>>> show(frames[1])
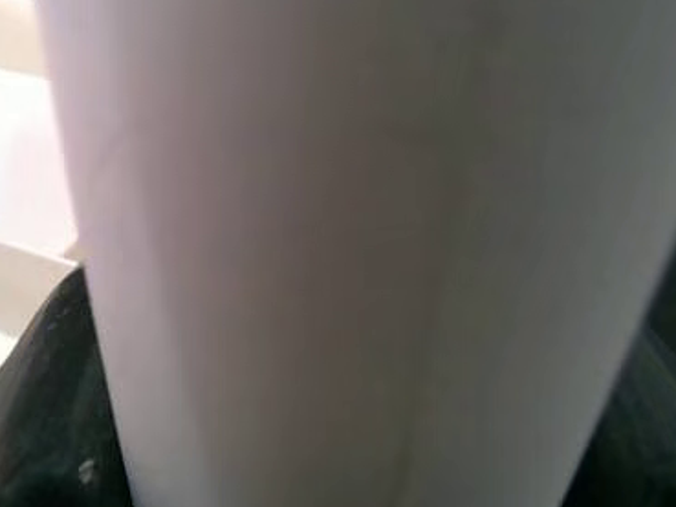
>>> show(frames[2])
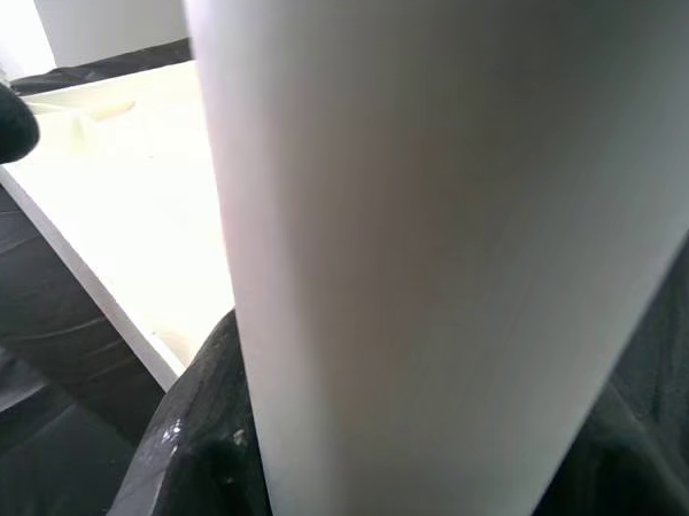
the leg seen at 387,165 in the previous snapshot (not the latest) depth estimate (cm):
5.0
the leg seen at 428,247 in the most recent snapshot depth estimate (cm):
4.8
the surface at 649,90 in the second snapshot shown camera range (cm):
4.0
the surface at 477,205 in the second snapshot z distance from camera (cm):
4.6
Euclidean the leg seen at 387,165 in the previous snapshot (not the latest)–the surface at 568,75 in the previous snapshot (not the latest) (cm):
1.3
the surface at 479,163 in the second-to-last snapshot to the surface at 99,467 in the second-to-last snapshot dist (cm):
3.8
